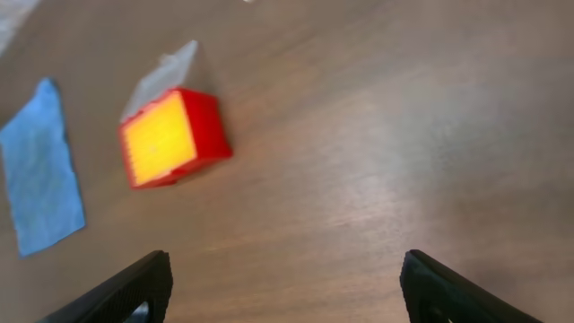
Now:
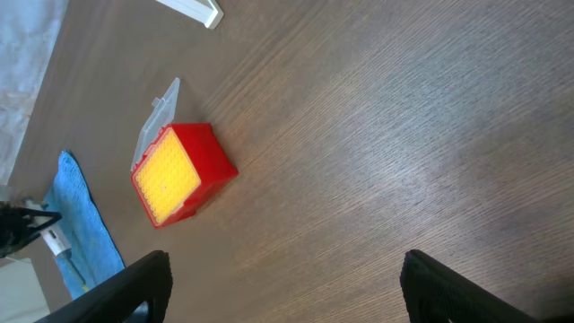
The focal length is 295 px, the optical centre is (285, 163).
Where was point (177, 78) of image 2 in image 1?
[194, 41]
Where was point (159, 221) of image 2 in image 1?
[138, 182]
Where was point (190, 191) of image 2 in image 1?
[181, 161]
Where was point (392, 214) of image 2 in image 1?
[377, 240]
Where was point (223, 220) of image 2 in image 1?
[204, 198]
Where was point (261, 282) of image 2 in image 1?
[226, 269]
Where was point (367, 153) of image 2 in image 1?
[370, 175]
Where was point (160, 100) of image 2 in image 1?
[169, 57]
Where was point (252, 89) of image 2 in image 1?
[271, 76]
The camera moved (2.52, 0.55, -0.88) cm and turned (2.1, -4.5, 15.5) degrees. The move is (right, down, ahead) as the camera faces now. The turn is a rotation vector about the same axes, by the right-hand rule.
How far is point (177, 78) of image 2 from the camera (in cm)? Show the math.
Same point in image 1: (194, 41)
Lens distortion: small
Without the rotation = (194, 41) rotated by (-2.1, 4.5, -15.5) degrees = (193, 81)
Parallax in x = 193 - 177 = 16 px
Pixels from centre = 193 - 285 = -92 px
Depth = (focal length * move right - pixels from centre * move ahead) / parallax = (295 * 2.52 - (-92) * (-0.88)) / 16 = (743.4 - 80.96) / 16 = 662.44 / 16 = 41.4 cm
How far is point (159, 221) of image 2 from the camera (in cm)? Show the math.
Same point in image 1: (138, 182)
Lens distortion: small
Without the rotation = (138, 182) rotated by (-2.1, 4.5, -15.5) degrees = (176, 226)
Parallax in x = 176 - 159 = 17 px
Pixels from centre = 176 - 285 = -109 px
Depth = (focal length * move right - pixels from centre * move ahead) / parallax = (295 * 2.52 - (-109) * (-0.88)) / 17 = (743.4 - 95.92) / 17 = 647.48 / 17 = 38.1 cm
